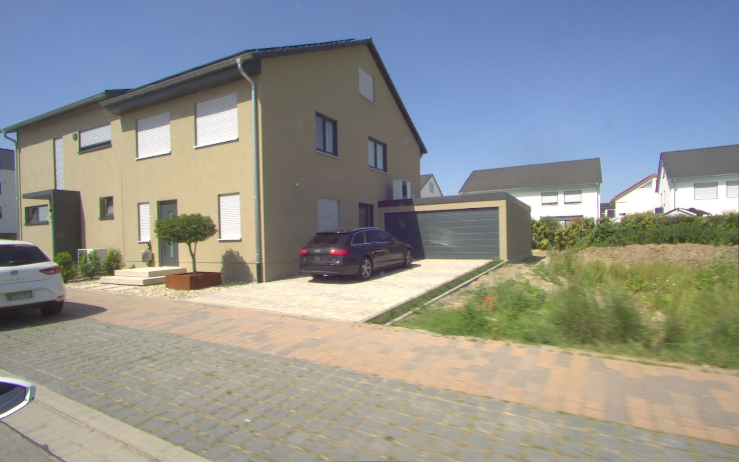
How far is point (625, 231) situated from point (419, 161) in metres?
15.6

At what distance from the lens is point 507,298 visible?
6521 mm

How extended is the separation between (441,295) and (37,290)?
7.66 meters

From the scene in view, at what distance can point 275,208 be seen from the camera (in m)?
11.2

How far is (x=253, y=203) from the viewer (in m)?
11.0

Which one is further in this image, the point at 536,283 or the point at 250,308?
the point at 536,283

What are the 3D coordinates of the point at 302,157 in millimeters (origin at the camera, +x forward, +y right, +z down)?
(12388, -2203, -2547)

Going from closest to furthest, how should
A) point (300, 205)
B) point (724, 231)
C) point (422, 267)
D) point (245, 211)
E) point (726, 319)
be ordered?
point (726, 319) → point (245, 211) → point (300, 205) → point (422, 267) → point (724, 231)

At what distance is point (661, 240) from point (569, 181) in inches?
635

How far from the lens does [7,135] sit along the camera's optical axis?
17.5 m

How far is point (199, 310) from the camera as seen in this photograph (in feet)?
24.2

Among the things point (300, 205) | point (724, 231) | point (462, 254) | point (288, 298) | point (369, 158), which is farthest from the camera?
point (724, 231)

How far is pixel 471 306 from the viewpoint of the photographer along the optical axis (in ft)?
22.1

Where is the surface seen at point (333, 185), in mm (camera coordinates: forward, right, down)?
(13960, -1335, -1866)

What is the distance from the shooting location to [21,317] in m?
7.25

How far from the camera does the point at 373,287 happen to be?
30.9ft

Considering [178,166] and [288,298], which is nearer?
[288,298]

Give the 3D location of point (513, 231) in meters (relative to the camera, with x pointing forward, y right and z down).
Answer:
(15.74, 5.98, -0.28)

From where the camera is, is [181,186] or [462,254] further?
[462,254]

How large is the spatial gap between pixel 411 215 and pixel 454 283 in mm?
7327

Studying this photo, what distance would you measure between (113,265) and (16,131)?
10.8 meters

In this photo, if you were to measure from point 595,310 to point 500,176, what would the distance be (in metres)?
43.4

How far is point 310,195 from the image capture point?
1272 centimetres
